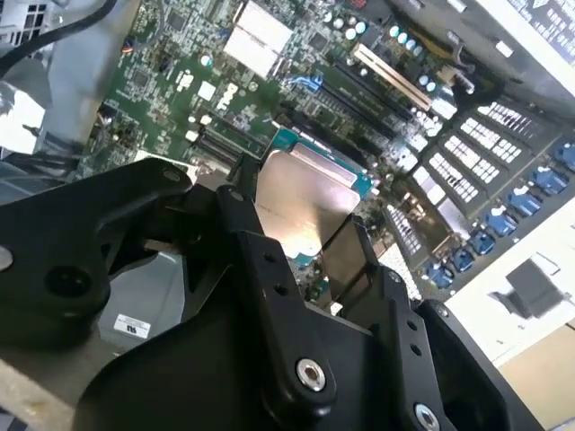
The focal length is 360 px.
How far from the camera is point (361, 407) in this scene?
0.068 m

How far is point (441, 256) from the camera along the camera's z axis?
0.931 ft

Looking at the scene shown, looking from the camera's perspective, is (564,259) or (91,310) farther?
(564,259)

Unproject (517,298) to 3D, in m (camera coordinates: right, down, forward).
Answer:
(0.316, 0.115, 0.482)

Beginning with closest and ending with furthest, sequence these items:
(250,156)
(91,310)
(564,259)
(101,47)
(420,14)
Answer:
(91,310), (250,156), (420,14), (101,47), (564,259)

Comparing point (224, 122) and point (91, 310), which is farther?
point (224, 122)

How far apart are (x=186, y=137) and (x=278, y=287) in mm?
292

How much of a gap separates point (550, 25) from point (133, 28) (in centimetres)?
28.9

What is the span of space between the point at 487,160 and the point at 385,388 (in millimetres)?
261

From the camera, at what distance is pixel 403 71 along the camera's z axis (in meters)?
0.309

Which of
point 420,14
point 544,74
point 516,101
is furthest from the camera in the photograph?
point 516,101

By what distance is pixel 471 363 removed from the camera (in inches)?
3.69

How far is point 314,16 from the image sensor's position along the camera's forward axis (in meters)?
0.289

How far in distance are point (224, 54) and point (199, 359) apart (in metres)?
0.292

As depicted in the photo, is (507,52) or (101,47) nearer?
(507,52)

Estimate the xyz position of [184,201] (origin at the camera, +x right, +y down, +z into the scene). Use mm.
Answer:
(-30, -4, 105)

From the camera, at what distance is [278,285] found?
0.080 m

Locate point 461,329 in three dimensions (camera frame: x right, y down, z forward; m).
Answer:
(0.053, 0.035, 0.107)

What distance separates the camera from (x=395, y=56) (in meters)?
0.304

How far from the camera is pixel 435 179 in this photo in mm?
327

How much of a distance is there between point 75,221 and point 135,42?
0.279 m

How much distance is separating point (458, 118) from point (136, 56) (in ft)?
0.979

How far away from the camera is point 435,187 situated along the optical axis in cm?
32.1
